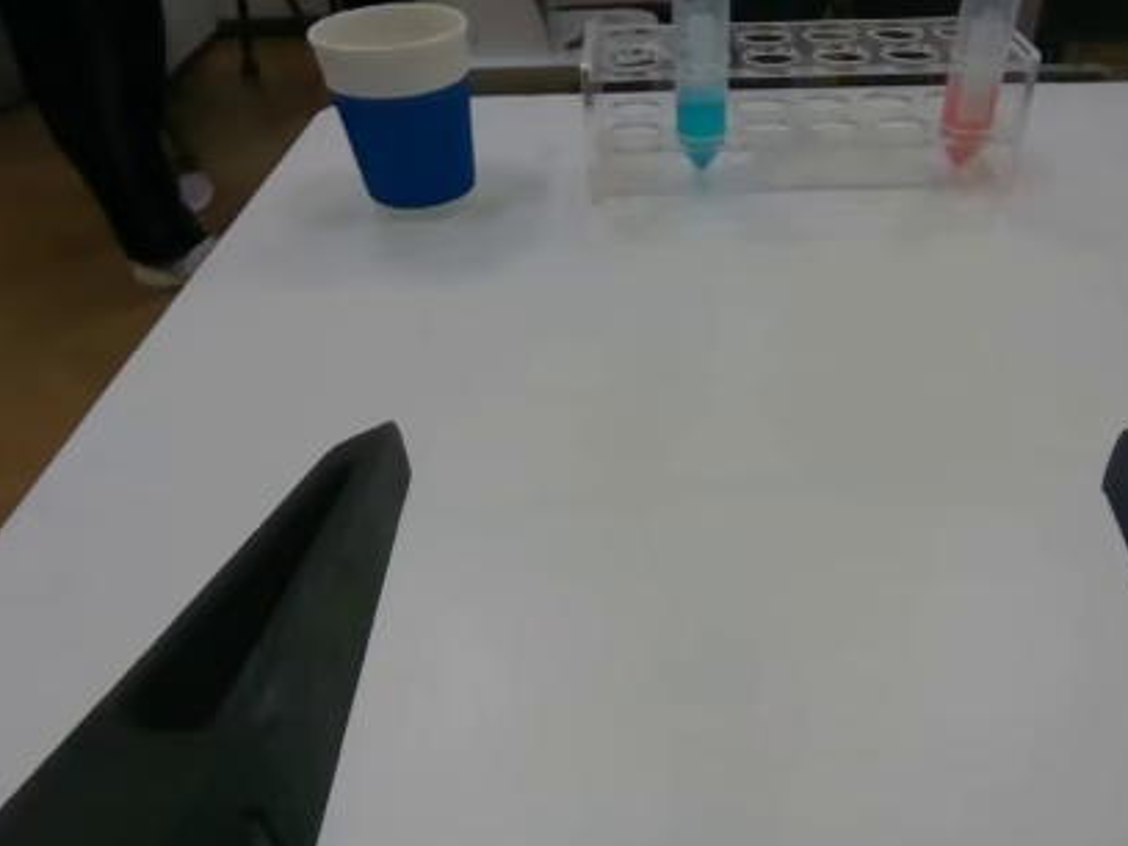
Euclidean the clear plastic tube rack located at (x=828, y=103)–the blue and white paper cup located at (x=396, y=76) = 26.8 cm.
